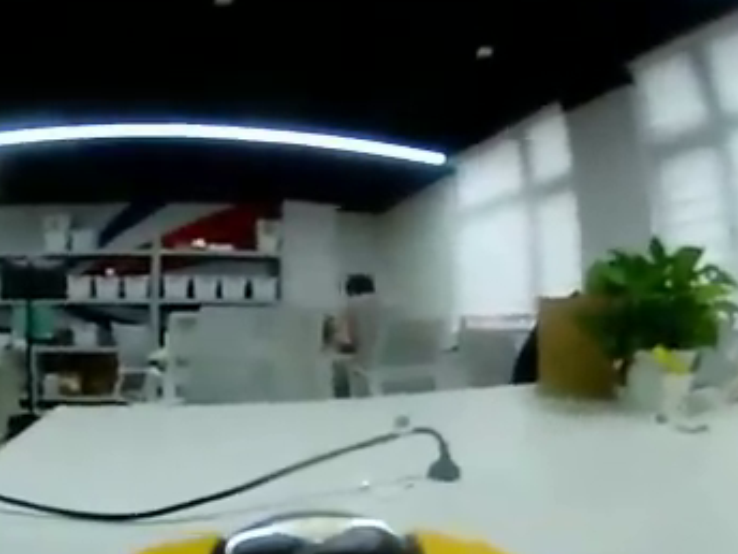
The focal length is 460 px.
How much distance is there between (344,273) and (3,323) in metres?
4.167

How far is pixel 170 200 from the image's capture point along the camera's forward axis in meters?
4.913

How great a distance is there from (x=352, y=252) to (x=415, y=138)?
1795mm

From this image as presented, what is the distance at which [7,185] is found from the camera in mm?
4039

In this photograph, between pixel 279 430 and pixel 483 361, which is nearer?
pixel 279 430

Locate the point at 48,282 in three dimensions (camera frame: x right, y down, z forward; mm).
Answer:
(-2603, -43, 2994)

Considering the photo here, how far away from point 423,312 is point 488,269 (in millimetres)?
1207

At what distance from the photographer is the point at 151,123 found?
121.47 inches

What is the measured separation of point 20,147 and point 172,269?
230.3 centimetres

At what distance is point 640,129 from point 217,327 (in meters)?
2.785

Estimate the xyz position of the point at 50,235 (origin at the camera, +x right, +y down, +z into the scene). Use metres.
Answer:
(-3.607, -0.612, 4.197)

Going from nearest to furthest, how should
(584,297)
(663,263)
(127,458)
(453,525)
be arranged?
(453,525) < (127,458) < (663,263) < (584,297)

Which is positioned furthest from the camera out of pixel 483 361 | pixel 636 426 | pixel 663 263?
pixel 483 361

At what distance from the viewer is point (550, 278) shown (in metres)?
3.287

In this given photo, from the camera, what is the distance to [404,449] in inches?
23.47

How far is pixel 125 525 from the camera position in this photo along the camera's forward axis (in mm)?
296

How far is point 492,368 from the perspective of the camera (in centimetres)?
217.5

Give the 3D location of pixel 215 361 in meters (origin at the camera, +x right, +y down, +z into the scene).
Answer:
(-0.520, 0.282, 1.438)

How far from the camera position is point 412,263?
208.90 inches

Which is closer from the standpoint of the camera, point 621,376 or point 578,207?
point 621,376

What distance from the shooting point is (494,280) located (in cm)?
392.0

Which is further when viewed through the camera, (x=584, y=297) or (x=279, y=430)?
(x=584, y=297)

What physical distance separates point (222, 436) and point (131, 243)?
4.760 m
